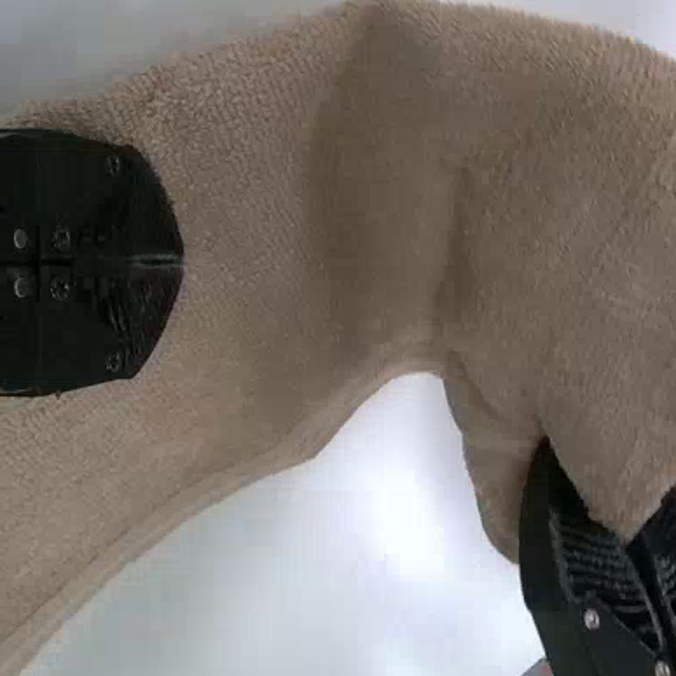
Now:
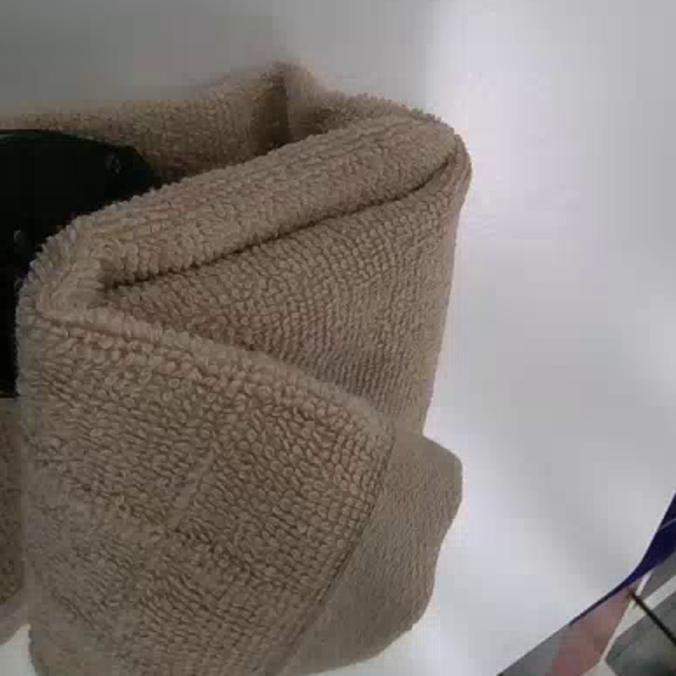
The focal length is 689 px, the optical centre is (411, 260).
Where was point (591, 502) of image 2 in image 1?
hidden
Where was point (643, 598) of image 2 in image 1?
hidden
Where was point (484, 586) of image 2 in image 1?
[459, 622]
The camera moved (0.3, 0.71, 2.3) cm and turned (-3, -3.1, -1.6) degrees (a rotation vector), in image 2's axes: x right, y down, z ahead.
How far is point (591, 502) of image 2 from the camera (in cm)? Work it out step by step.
Same point in image 1: hidden, so can't triangulate
Estimated depth: about 59.8 cm
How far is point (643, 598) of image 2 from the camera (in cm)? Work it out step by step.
Same point in image 1: hidden, so can't triangulate
Estimated depth: about 547.8 cm
